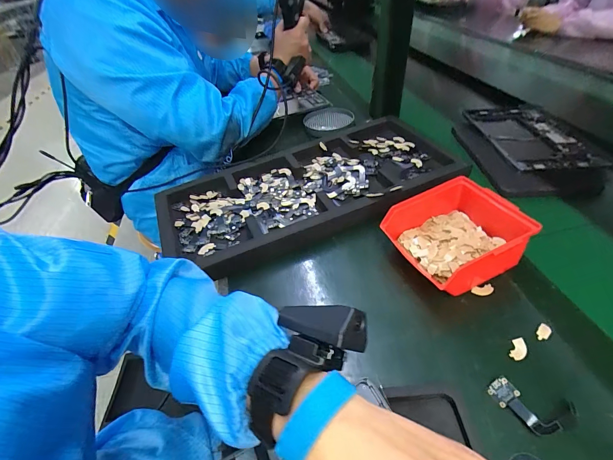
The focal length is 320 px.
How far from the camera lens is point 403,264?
402 millimetres

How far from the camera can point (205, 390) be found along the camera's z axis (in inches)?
8.58

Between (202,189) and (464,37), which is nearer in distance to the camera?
(202,189)

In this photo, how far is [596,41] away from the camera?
1013mm

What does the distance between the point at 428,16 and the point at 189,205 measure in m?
1.467

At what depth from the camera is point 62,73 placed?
535mm

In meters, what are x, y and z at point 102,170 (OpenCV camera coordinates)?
(-0.437, -0.128, 0.676)

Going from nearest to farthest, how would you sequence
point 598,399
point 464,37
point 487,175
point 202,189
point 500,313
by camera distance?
point 598,399 → point 500,313 → point 487,175 → point 202,189 → point 464,37

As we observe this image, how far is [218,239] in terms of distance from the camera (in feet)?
1.539

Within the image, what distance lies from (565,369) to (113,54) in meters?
0.721

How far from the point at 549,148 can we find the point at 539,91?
761mm

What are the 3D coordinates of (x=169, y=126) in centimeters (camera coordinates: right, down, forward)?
(-25.6, -19.3, 58.7)

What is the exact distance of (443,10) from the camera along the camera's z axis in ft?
4.550

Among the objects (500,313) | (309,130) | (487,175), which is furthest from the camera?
(309,130)

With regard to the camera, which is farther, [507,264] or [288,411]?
[507,264]

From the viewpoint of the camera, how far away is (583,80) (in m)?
0.968

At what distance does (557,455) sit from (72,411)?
1.277 ft

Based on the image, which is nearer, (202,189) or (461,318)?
(461,318)

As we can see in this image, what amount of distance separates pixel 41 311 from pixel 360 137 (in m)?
0.538

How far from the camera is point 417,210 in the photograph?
41.4 centimetres

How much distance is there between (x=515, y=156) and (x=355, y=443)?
554 millimetres

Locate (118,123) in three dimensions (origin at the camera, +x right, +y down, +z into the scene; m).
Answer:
(-0.352, -0.200, 0.591)

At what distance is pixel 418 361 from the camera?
323 millimetres
